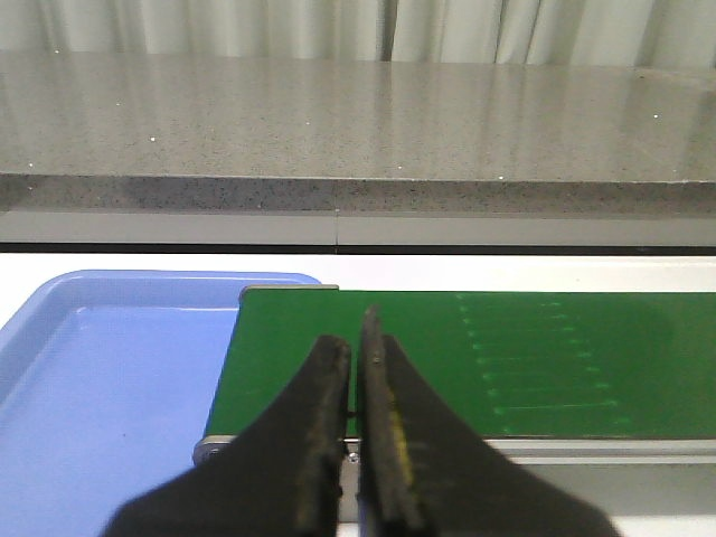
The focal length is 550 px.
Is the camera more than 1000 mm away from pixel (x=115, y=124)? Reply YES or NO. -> NO
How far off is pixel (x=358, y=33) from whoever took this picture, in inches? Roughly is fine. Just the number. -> 43
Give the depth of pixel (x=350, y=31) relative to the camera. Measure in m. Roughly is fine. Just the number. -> 1.10
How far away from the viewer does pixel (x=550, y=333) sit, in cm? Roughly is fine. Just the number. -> 40
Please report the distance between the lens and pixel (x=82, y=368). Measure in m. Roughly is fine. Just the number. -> 0.46
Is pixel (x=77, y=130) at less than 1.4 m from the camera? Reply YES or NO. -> YES
